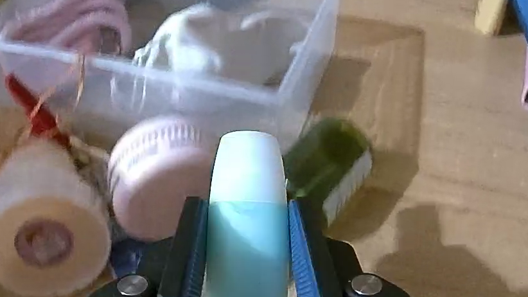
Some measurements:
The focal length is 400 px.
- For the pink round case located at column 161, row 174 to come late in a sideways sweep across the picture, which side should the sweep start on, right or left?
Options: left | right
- right
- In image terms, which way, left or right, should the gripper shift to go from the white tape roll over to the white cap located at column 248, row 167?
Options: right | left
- right
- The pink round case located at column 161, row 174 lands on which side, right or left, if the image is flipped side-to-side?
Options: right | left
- right
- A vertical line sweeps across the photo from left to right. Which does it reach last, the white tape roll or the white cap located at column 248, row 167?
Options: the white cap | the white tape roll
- the white cap
